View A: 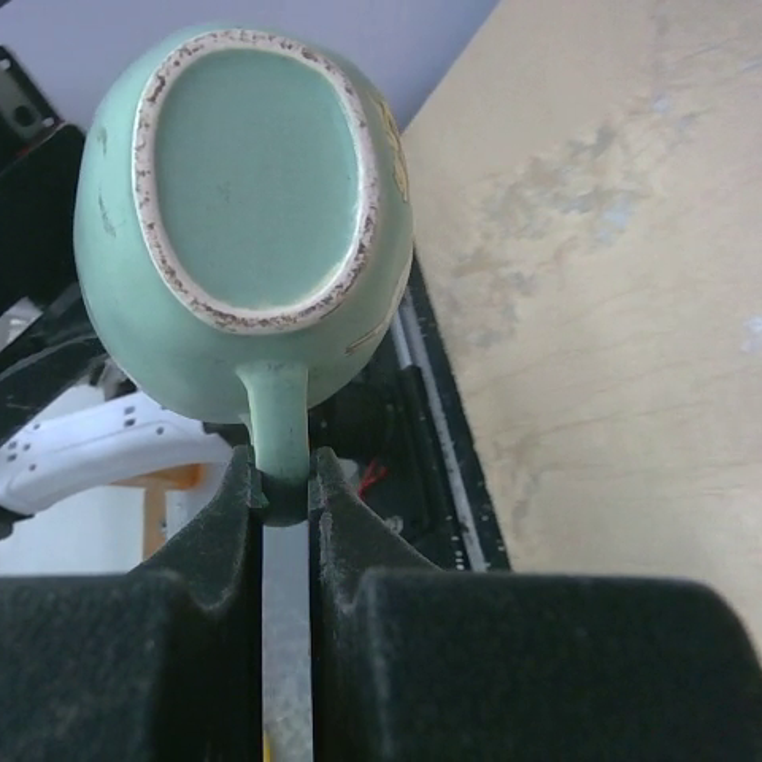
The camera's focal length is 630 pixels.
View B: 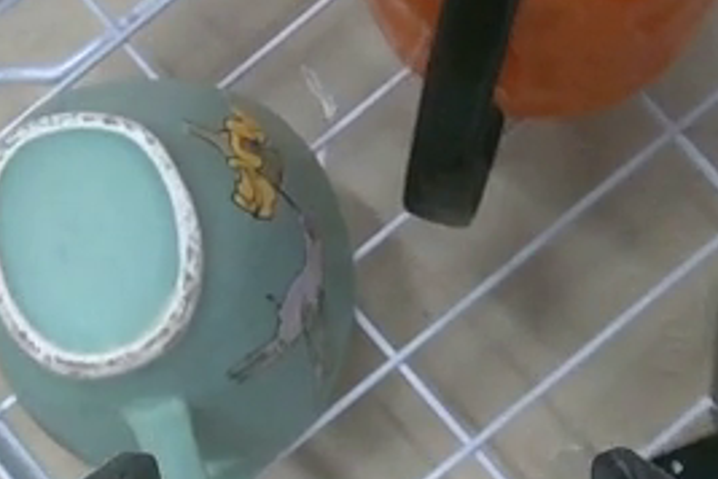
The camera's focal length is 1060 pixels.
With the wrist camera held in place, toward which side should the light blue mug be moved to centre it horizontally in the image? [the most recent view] right
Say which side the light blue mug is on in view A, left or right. left
